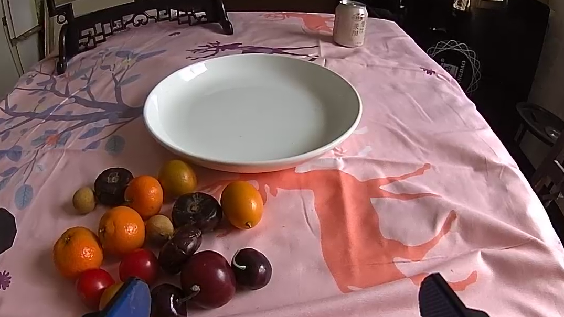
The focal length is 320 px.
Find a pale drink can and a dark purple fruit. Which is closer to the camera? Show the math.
Pale drink can: pixel (350, 15), depth ≈ 55.5 cm
Dark purple fruit: pixel (251, 268), depth ≈ 22.0 cm
Depths: 22.0 < 55.5
Answer: dark purple fruit
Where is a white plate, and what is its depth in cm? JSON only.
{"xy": [236, 112], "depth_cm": 38.8}
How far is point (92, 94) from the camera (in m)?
0.44
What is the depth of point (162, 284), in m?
0.20
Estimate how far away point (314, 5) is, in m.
1.19
